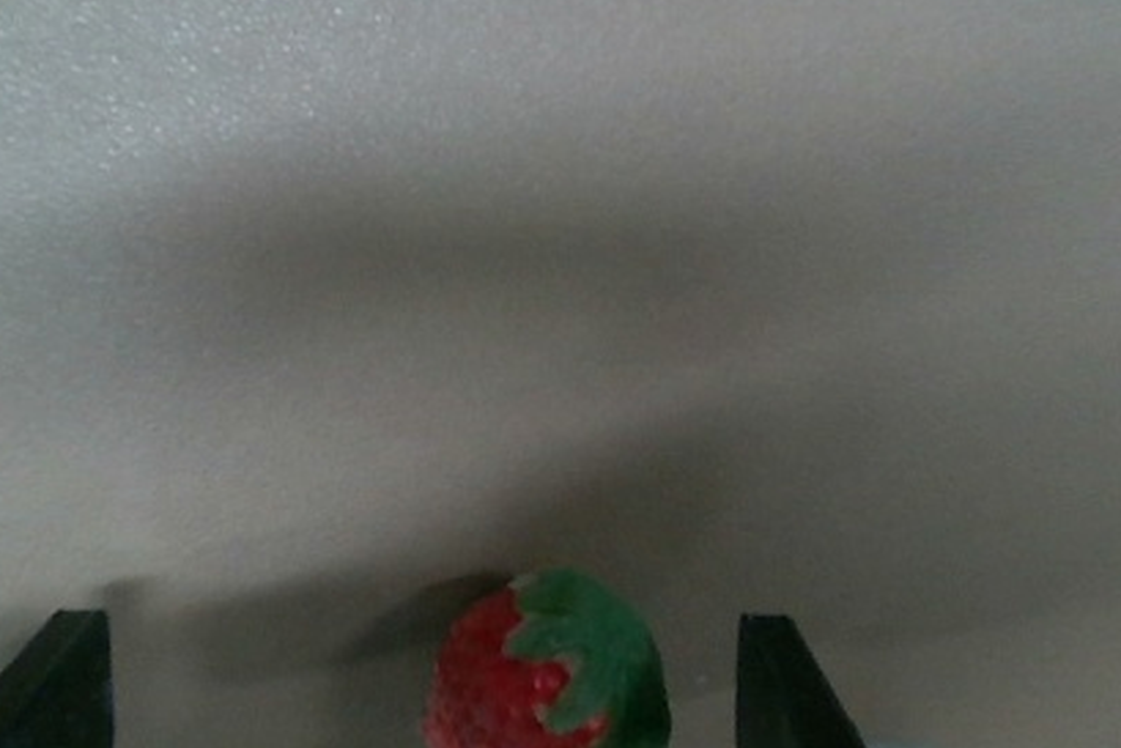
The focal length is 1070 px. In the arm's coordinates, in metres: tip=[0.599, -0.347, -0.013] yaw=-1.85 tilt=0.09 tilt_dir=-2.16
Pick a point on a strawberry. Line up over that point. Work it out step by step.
Strawberry: pixel (549, 697)
Going straight down, the gripper lands at: (427, 638)
Gap right in the picture ≈ 0.014 m
Gap up in the picture ≈ 0.008 m (measured in the arm's xy plane; from this camera angle, the point appears below the landing spot)
Picture right, in the arm's axes = (cos(yaw), sin(yaw)) = (cos(-1.85), sin(-1.85)) = (-0.276, -0.961)
Picture up, in the arm's axes = (-sin(yaw), cos(yaw)) = (0.961, -0.276)
Move = gap right × picture right + gap up × picture up = 0.014 × (-0.276, -0.961) + 0.008 × (0.961, -0.276) = (0.004, -0.016) m
Goal = tip + move = (0.599, -0.347) + (0.004, -0.016) = (0.603, -0.363) m
Length of the move = √(0.004² + (-0.016)²) = 0.016 m
Lined up already (within 0.02 m)? 0.016 < 0.02, so yes
